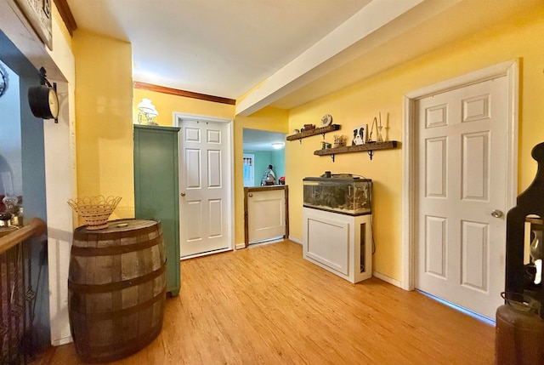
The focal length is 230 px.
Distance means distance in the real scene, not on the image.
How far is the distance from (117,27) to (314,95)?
7.49 ft

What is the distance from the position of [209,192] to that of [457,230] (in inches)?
112

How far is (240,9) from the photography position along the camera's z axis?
1.54 metres

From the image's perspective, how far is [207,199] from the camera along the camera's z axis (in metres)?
3.29

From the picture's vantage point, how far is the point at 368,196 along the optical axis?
2557 millimetres

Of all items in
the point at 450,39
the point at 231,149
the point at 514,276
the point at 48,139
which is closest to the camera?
the point at 514,276

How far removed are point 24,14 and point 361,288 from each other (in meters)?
2.95

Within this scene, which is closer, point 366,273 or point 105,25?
point 105,25

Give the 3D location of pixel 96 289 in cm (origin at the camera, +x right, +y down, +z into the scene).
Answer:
(-101, 62, 132)

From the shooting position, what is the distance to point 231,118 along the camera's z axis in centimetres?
339

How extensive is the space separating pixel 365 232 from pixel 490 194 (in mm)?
1098

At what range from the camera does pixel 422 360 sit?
140cm

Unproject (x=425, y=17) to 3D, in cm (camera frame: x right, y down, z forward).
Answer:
(89, -95, 133)

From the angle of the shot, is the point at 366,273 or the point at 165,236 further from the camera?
the point at 366,273

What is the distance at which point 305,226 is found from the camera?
3074 millimetres

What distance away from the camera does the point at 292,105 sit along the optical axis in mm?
3713

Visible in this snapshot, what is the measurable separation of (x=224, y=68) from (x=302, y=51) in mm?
845

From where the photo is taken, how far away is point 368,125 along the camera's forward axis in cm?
260

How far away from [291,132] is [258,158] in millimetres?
3995

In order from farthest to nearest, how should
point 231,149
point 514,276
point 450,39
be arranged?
1. point 231,149
2. point 450,39
3. point 514,276

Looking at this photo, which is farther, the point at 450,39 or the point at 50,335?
the point at 450,39

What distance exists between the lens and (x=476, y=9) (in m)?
1.45

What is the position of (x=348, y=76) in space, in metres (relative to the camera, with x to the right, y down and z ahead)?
(0.84, -1.17, 2.54)
